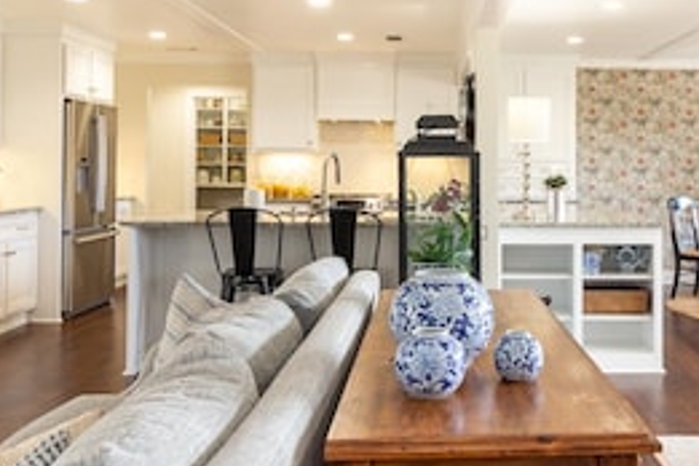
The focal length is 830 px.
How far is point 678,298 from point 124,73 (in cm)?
624

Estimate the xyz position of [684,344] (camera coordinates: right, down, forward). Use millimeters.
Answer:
(2462, 813, 5810)

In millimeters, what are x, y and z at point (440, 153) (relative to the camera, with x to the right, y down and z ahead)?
(482, -406, 4191)

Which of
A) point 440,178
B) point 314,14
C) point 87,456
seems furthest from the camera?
point 314,14

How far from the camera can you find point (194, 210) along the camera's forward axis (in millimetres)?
9370

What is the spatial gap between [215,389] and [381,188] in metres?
7.25

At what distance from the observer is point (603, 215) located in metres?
8.89

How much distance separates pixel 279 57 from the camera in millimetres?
8193

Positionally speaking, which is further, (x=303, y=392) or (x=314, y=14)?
(x=314, y=14)

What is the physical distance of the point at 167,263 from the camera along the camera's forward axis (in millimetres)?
5787

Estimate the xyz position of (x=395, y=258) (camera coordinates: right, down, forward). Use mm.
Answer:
(349, 178, 5865)

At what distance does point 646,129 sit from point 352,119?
3.32 m

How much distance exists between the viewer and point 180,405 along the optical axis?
1.35 m

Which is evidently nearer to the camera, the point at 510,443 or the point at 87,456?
the point at 87,456

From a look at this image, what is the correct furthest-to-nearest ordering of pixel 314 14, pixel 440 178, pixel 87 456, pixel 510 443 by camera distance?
1. pixel 314 14
2. pixel 440 178
3. pixel 510 443
4. pixel 87 456

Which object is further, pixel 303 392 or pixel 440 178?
pixel 440 178

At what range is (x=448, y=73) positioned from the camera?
8100mm

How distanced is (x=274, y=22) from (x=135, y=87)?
3.01 meters

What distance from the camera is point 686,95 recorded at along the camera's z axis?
8770mm

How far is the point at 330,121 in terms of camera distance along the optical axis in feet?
27.7

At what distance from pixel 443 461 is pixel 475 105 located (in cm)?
422

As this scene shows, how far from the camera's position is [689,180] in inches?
348

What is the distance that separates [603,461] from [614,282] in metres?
4.01
